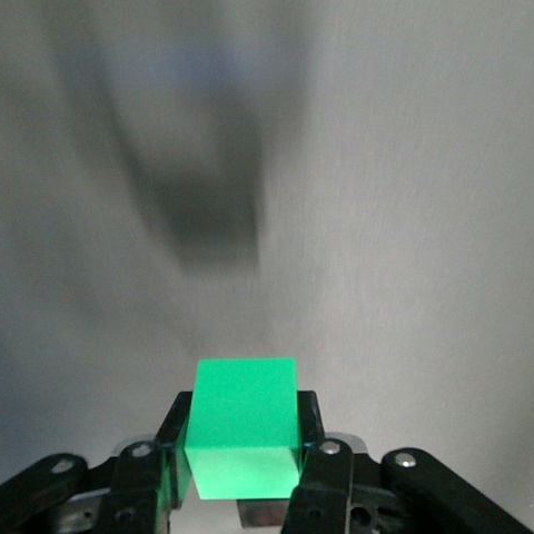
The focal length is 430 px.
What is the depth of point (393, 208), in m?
0.18
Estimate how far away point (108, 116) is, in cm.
15.7
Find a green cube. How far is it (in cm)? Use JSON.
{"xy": [245, 429], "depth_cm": 12.8}
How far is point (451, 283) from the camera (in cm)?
20.7
